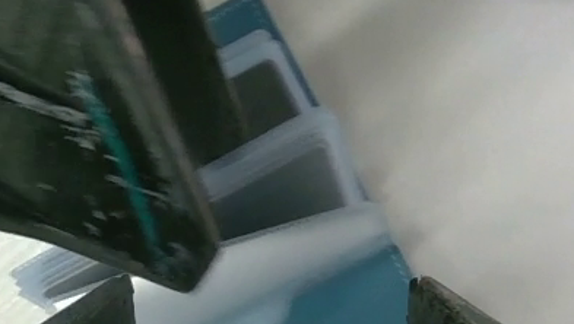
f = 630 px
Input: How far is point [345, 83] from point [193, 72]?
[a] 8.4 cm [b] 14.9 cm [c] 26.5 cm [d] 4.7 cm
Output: [a]
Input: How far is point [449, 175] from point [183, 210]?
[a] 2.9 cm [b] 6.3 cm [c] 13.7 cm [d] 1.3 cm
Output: [c]
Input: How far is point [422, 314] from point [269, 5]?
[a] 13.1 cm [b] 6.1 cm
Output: [a]
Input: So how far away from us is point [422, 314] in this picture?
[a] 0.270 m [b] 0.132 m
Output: [b]
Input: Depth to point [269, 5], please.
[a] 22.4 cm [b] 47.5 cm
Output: [a]
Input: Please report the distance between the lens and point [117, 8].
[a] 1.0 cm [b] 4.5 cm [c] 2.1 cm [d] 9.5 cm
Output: [d]
